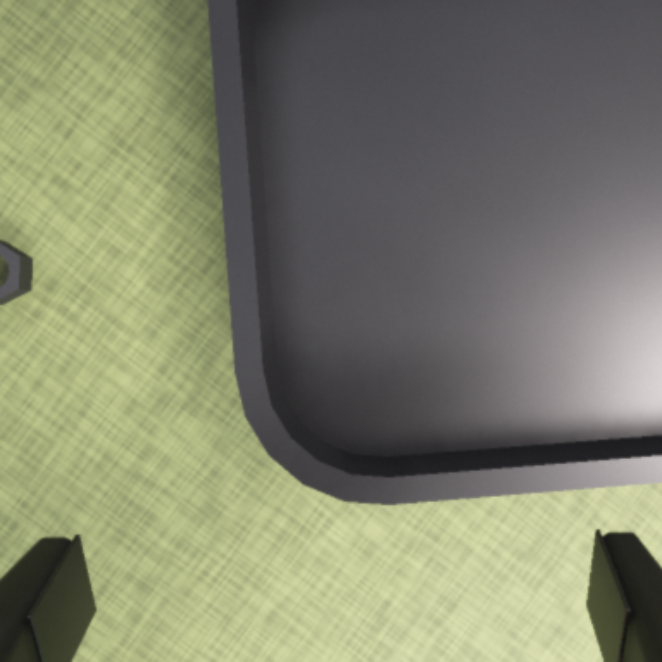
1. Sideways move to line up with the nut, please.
3.8 inches left
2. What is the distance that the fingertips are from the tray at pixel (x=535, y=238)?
5.0 inches
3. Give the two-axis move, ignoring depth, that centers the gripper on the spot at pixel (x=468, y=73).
1.2 inches right, 2.7 inches up
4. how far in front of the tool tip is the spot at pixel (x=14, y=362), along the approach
3.8 inches
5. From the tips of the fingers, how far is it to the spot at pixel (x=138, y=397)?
4.6 inches
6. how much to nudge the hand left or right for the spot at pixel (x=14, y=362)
4.0 inches left
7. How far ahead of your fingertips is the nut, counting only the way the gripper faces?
3.9 inches
